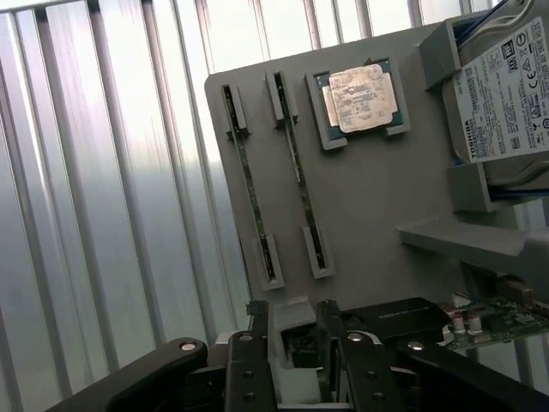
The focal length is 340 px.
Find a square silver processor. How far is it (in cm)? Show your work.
Position in the image: (361, 99)
Edge pixels: (326, 106), (394, 91)
Apparent span = √((394 - 326)² + (106 - 91)²) = 70 px
True span ≈ 4.9 cm
Depth = focal length · true span / apparent span = 340 · 4.9 / 70 = 23.8 cm
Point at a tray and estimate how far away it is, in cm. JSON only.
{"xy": [377, 198], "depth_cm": 25.0}
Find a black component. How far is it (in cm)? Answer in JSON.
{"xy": [399, 316], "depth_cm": 20.1}
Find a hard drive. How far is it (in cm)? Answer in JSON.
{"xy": [506, 93], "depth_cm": 18.3}
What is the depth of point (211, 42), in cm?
25.4
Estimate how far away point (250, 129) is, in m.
0.247
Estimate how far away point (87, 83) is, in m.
0.253
